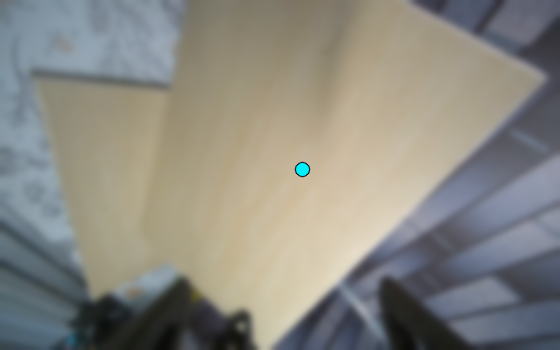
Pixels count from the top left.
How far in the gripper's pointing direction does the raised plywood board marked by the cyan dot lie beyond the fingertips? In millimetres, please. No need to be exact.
120 mm

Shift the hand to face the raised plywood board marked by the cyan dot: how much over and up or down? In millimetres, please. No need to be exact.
21 mm right, 0 mm up

